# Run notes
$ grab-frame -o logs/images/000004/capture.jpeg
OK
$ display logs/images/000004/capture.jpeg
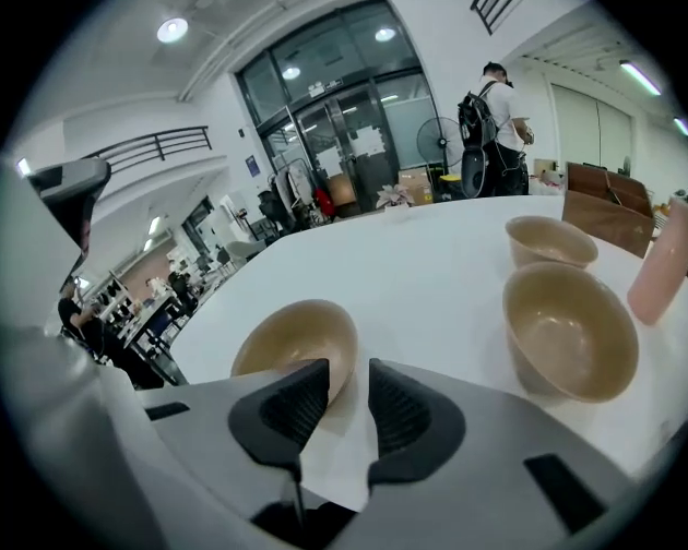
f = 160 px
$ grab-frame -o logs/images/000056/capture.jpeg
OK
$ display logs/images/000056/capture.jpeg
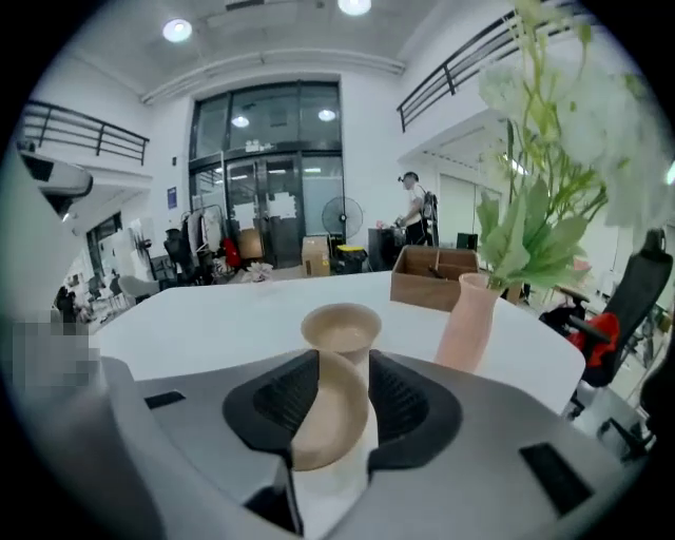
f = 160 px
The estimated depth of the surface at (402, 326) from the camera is 0.30 m.
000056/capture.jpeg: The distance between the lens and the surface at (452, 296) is 0.30 m.
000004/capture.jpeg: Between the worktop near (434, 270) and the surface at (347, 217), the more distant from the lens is the surface at (347, 217).
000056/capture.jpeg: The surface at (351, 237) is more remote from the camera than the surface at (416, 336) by 3.26 m.
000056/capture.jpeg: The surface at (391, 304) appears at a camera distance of 0.38 m.
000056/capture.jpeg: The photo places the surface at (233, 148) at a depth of 2.68 m.
